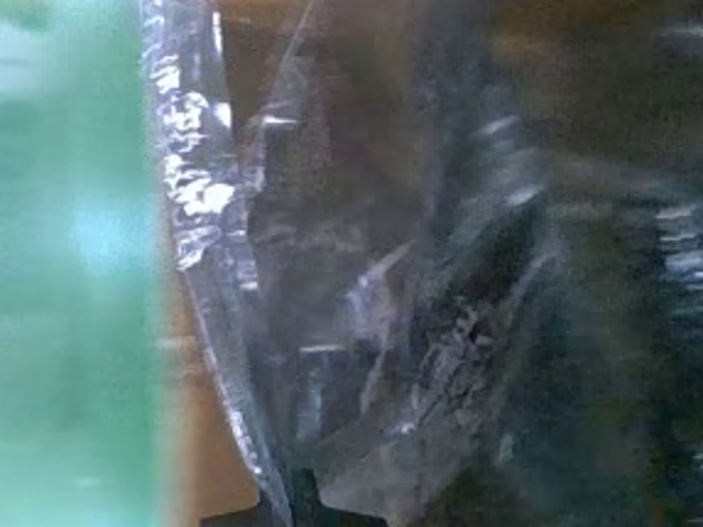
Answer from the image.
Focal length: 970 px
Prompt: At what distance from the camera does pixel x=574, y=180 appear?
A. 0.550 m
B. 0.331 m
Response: B.

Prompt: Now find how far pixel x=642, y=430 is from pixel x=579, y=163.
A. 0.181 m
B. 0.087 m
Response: B.

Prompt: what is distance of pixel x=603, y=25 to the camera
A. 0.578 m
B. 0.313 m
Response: B.

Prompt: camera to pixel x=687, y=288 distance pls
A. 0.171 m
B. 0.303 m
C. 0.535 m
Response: B.

